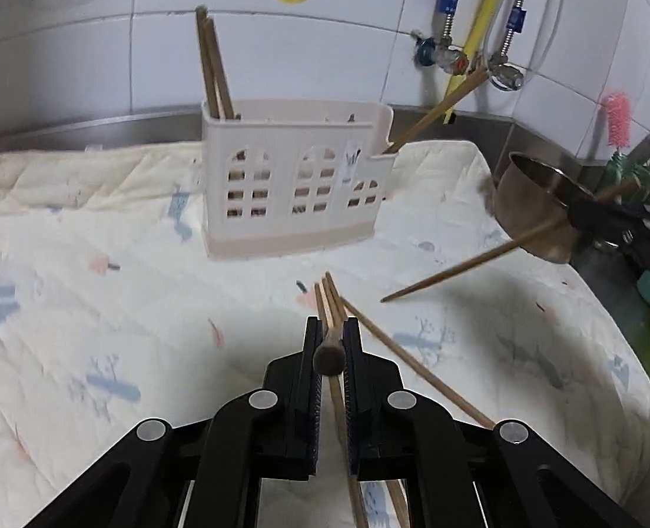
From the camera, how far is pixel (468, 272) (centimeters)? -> That's 39.8 centimeters.
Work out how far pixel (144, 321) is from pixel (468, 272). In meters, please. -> About 0.342 meters.
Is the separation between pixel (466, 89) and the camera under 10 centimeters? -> No.
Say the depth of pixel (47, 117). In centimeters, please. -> Pixel (47, 117) sits about 28.9 centimeters away.
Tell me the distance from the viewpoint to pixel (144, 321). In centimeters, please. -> Somewhere near 27.7 centimeters.
